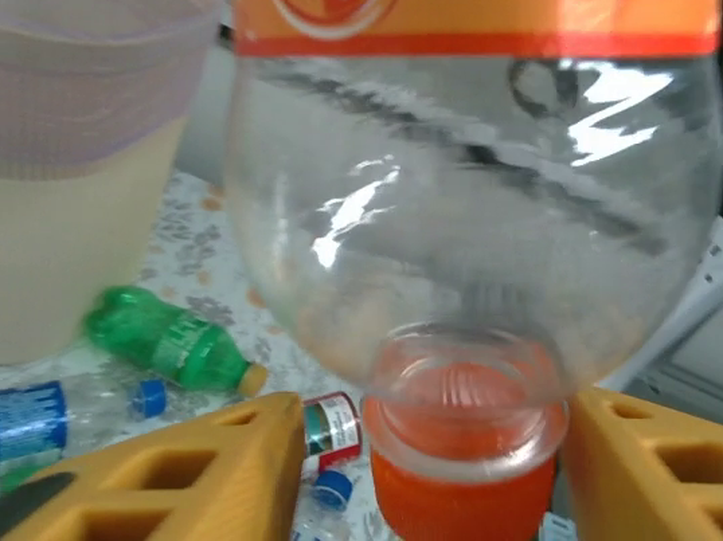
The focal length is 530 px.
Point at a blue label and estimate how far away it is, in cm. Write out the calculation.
Pixel: (31, 414)
Edge pixels: (32, 387), (32, 455)
Size in the image = 455 - 387 = 68 px
True size ≈ 4.5 cm
Depth = focal length · true size / size in the image = 530 · 4.5 / 68 = 35.1 cm
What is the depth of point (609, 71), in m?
0.060
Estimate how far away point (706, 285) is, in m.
0.425
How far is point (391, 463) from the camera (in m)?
0.077
